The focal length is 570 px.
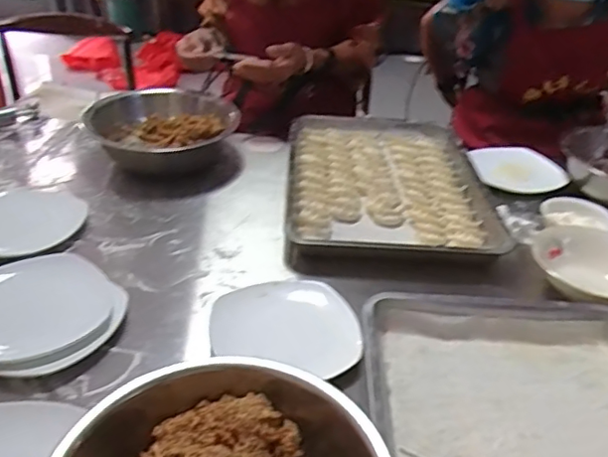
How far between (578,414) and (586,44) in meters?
0.882

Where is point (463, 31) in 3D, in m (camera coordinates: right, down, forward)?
(0.356, -0.441, 1.275)

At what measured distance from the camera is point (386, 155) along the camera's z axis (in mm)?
1111

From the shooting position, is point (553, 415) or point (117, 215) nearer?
point (553, 415)

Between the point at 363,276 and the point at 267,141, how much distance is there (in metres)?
0.474

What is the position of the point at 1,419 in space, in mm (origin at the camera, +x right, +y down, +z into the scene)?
(-298, 188, 562)

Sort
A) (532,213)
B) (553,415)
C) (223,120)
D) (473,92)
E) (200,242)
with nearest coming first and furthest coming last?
(553,415), (200,242), (532,213), (223,120), (473,92)

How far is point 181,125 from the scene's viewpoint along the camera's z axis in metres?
1.075

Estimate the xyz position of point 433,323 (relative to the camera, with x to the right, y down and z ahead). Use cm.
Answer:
(16.4, 12.0, 72.0)

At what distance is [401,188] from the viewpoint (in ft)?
3.279

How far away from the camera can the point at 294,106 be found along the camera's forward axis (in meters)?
1.341

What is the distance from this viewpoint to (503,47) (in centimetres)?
126.8

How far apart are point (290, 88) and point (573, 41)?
600 mm

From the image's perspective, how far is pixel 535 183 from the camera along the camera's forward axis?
1039 mm

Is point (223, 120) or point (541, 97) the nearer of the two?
point (223, 120)

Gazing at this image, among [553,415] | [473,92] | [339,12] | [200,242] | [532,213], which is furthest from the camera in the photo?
[473,92]

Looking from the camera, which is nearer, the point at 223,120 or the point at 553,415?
the point at 553,415

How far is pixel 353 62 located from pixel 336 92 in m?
0.097

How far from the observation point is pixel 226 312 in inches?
28.39

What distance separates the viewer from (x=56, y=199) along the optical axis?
0.927 metres

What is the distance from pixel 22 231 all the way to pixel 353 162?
22.60 inches

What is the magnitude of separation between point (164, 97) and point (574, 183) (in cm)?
79.2

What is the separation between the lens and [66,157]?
1.065m
